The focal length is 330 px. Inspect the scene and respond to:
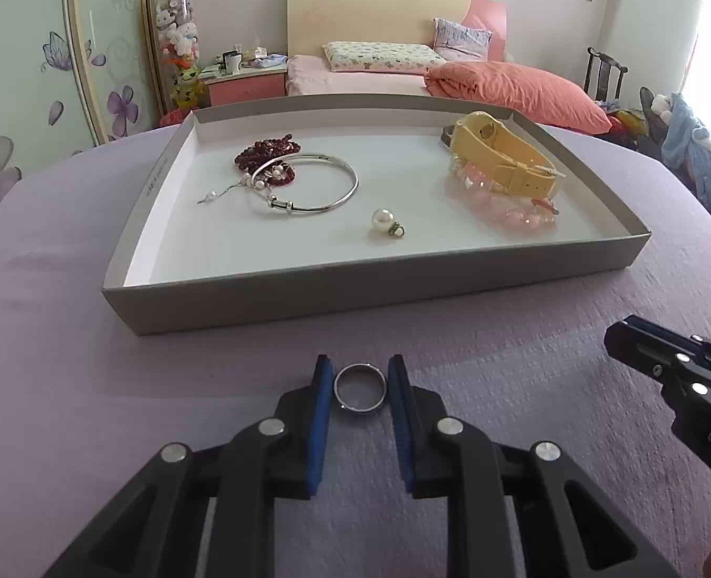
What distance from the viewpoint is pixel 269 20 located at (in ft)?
4.604

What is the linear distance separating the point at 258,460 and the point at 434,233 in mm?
155

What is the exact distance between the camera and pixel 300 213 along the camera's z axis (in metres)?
0.189

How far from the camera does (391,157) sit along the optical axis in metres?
0.237

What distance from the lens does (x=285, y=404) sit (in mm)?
91

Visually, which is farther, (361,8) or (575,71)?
(575,71)

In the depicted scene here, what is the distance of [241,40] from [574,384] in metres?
2.207

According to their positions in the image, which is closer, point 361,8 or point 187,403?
point 187,403

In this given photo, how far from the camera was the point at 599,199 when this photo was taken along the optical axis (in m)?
0.200

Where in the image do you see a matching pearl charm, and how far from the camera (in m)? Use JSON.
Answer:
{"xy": [383, 221], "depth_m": 0.178}

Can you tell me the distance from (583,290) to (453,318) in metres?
0.096

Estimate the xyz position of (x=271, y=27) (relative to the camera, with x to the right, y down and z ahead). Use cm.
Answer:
(-51.5, -158.3, 144.0)

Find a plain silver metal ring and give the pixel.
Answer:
(360, 387)

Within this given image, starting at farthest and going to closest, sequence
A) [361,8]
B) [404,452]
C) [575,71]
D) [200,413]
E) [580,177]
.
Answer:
1. [575,71]
2. [361,8]
3. [580,177]
4. [200,413]
5. [404,452]

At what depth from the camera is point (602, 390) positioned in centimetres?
12.3

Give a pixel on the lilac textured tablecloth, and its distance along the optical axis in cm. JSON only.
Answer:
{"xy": [98, 364], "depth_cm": 12.0}

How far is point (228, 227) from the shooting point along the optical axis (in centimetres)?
17.9

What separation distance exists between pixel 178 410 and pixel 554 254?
0.190 meters

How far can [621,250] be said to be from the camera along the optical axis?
0.156 m

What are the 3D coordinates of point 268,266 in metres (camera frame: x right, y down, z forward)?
(-0.044, -0.011, 0.162)
